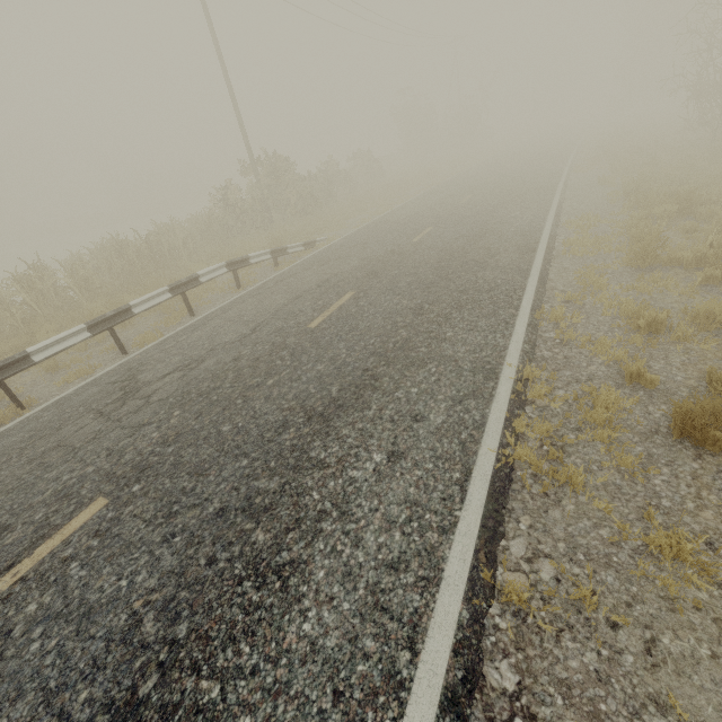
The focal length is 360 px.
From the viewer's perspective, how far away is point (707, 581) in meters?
2.58

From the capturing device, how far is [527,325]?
19.2 feet

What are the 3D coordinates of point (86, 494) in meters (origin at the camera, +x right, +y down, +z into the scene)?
(-3.06, 1.49, 4.02)

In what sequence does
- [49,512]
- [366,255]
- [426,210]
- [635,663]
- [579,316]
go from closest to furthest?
[635,663], [49,512], [579,316], [366,255], [426,210]

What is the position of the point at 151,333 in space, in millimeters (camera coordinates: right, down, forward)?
(-5077, -671, 8758)

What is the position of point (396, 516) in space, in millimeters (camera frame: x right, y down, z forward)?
(318, 1388, 3230)

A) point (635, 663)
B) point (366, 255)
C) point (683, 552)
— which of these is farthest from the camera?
point (366, 255)

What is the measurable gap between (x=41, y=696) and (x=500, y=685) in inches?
120

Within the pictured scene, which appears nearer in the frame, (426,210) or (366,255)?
(366,255)

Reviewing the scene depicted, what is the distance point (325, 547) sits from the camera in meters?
3.06

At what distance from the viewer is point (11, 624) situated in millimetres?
2893

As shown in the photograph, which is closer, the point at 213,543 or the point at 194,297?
the point at 213,543

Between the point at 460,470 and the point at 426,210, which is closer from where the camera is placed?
the point at 460,470

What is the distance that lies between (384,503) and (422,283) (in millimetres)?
5602

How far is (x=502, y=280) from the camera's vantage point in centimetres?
750

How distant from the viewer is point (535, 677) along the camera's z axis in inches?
90.3

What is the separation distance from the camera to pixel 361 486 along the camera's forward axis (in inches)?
140

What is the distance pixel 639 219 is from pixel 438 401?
29.7ft

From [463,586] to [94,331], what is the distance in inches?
314

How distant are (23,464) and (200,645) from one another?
4056 mm
